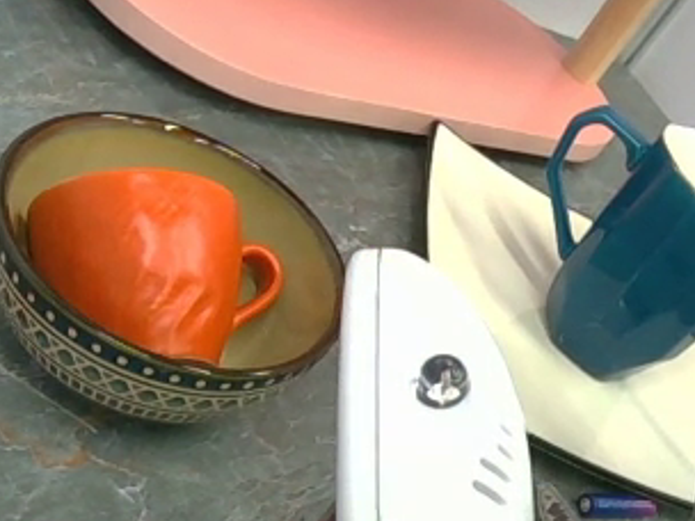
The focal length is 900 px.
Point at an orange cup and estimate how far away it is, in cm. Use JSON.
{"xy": [140, 247], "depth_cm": 26.1}
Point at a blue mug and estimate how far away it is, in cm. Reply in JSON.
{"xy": [638, 289], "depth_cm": 41.7}
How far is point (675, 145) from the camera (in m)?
0.418
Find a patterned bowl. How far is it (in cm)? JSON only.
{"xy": [115, 373], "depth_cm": 24.6}
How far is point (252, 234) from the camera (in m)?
0.322
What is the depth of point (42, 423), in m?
0.280
